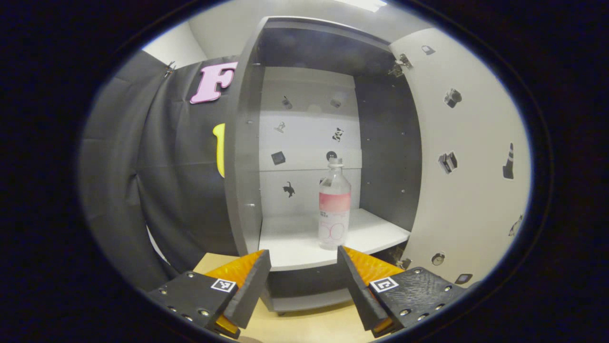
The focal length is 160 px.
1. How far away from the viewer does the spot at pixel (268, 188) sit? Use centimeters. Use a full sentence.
The range from the camera to the spot at pixel (268, 188) is 47.4 cm.
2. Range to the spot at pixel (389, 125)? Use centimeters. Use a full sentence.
The spot at pixel (389, 125) lies at roughly 36.3 cm from the camera.
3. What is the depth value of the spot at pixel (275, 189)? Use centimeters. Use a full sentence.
In this image, the depth of the spot at pixel (275, 189) is roughly 47.9 cm.
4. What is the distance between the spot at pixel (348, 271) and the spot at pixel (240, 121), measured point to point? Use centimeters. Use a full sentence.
The spot at pixel (240, 121) lies at a distance from the spot at pixel (348, 271) of about 23.1 cm.
